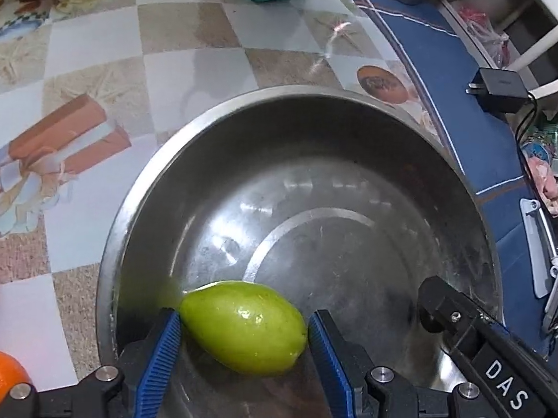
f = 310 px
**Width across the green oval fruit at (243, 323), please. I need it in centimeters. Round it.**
Roughly 5 centimeters.

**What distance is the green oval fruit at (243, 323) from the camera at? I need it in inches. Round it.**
Estimated at 4 inches.

